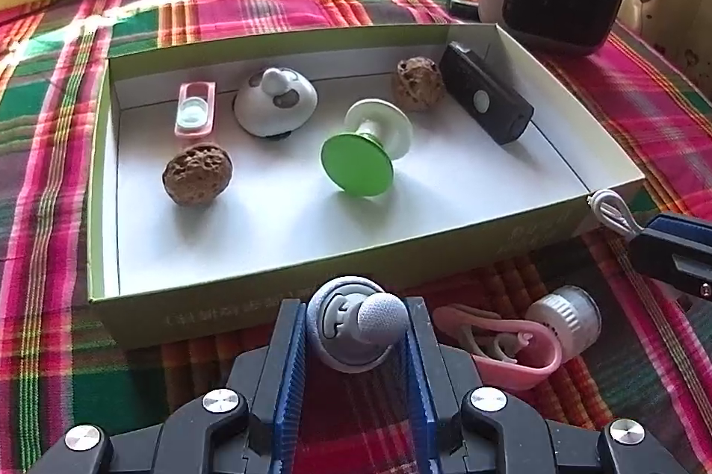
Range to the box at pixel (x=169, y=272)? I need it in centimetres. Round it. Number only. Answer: 17
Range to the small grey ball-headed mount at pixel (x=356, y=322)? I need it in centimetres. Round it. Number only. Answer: 11
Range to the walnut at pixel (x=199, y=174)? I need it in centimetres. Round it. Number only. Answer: 18
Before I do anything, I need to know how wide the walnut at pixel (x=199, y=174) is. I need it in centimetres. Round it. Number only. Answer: 3
